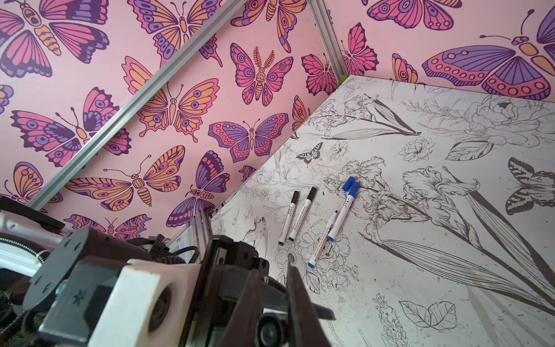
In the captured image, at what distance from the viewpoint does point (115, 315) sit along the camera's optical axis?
0.083m

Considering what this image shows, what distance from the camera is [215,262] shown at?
6.58 inches

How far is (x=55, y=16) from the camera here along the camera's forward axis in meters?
0.422

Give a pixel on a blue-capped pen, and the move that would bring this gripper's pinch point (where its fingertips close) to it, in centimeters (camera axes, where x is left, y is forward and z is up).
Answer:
[343,211], offset (-15.4, 32.6, -3.6)

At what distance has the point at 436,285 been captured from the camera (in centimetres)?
28.9

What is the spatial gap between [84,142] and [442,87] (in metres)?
0.924

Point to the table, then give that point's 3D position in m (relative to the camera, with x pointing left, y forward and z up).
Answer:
[421, 271], at (-0.235, 0.307, -0.151)

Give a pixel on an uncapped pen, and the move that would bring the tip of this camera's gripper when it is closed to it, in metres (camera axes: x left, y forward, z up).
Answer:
(323, 239), offset (-0.108, 0.318, -0.089)

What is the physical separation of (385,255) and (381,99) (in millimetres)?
402

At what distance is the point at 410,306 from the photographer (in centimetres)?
29.3

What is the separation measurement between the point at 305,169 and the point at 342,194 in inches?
5.56

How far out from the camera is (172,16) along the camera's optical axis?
0.497 m

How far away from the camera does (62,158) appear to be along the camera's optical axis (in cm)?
52.7

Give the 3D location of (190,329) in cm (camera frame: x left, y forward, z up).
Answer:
(5.9, 14.2, -10.9)

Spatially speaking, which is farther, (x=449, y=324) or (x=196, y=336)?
(x=449, y=324)

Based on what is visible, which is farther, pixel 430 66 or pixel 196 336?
pixel 430 66

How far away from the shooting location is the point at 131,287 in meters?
0.088

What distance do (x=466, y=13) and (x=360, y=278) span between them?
19.32 inches

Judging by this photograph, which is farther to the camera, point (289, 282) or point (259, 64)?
point (259, 64)

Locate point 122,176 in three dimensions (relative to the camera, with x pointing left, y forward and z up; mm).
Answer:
(461, 604, -23)
